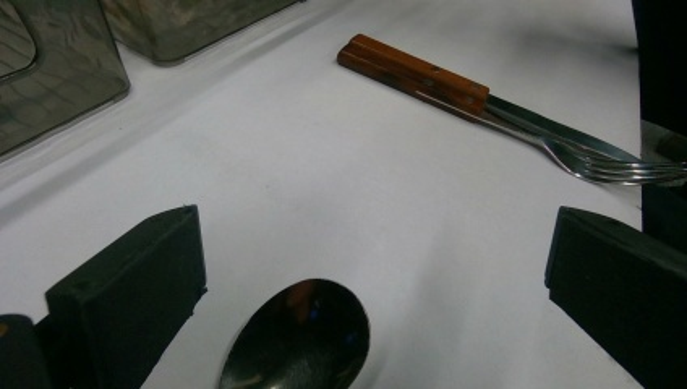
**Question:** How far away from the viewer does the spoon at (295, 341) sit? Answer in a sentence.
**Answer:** The camera is separated from the spoon at (295, 341) by 0.108 m.

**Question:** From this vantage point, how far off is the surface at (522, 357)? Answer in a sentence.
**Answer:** The scene depth at the surface at (522, 357) is 0.128 m.

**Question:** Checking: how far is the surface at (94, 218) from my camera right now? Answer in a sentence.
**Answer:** The camera sees the surface at (94, 218) at a depth of 0.140 m.

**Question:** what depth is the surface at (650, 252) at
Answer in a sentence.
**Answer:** The range from the camera to the surface at (650, 252) is 0.062 m.

